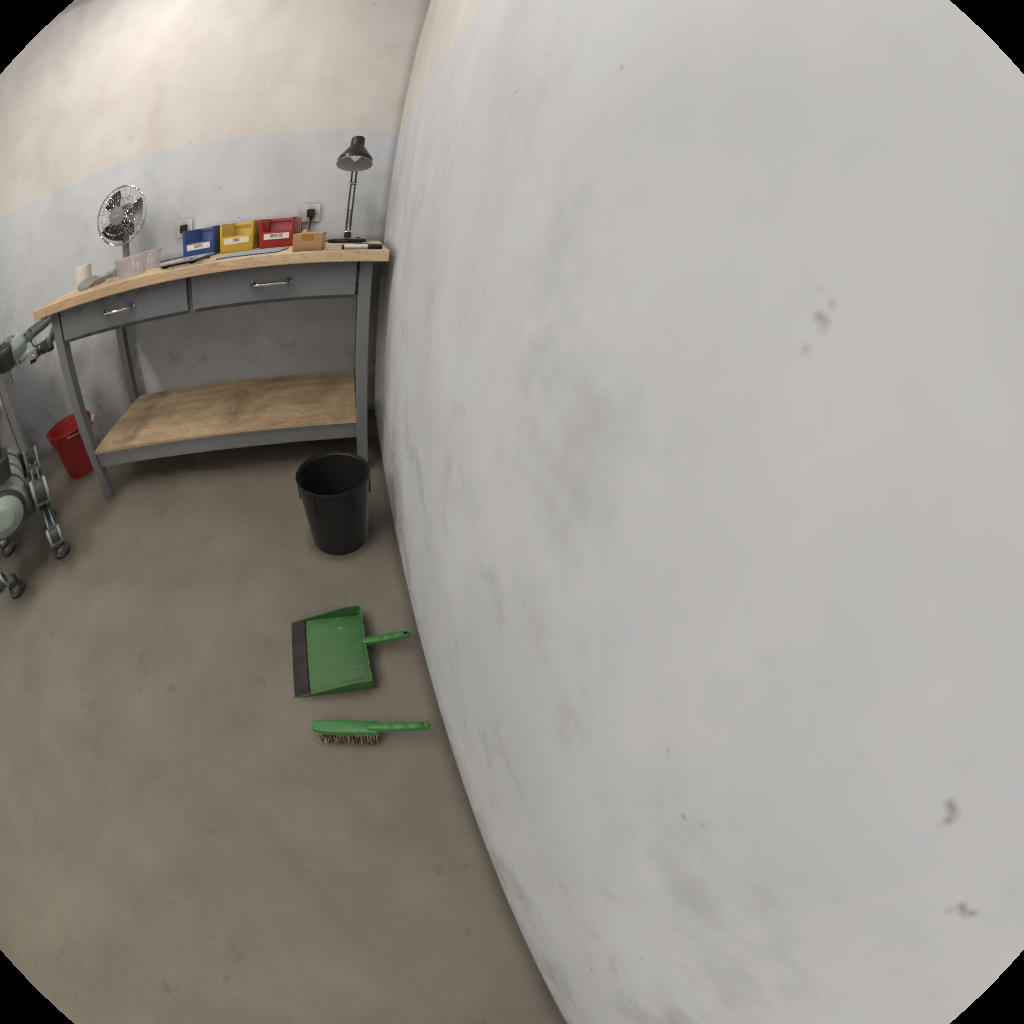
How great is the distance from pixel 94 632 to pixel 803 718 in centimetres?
161.1

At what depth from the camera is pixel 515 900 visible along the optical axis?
0.527 m

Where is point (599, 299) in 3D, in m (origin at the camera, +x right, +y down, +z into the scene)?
(0.050, -0.121, 0.206)

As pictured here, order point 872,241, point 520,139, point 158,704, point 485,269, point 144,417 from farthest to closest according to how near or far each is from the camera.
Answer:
point 144,417 → point 158,704 → point 485,269 → point 520,139 → point 872,241

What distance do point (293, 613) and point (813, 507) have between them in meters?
1.243

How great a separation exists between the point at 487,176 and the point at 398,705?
107.1cm

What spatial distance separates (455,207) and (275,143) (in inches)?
62.40

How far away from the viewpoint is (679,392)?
0.536 feet

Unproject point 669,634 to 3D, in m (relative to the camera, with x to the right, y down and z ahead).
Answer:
(0.077, 0.060, 0.183)

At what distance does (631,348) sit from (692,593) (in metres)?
0.123

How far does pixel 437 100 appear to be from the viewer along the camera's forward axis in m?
0.539

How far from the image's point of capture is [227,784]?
635mm

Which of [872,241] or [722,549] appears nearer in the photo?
[872,241]

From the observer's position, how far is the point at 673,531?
0.177 metres

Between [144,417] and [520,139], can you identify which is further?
[144,417]

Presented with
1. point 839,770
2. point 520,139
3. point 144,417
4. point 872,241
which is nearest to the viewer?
point 872,241

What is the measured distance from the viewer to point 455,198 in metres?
0.448

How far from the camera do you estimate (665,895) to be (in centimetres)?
16.9

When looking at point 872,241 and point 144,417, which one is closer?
point 872,241

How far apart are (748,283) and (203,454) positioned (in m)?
2.101

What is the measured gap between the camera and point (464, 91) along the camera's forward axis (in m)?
0.382

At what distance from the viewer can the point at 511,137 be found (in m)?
0.272

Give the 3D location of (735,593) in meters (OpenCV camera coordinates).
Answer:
(0.090, 0.033, 0.144)
